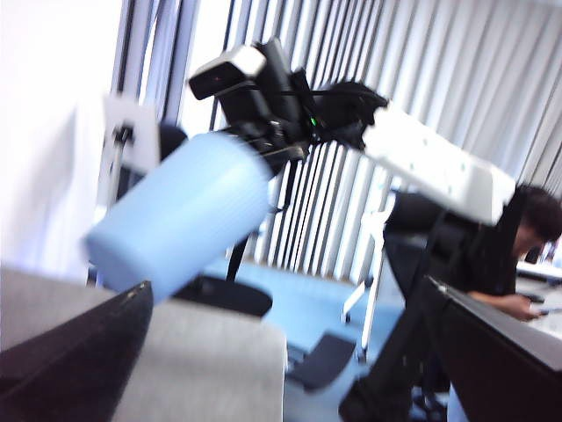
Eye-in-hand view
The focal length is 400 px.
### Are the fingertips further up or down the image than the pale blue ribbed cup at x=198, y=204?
down

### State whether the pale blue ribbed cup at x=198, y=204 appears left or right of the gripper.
left

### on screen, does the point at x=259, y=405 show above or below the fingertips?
below

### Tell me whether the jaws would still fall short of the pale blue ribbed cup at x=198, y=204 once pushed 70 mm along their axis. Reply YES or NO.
YES

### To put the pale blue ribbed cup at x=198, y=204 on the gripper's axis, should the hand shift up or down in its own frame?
down

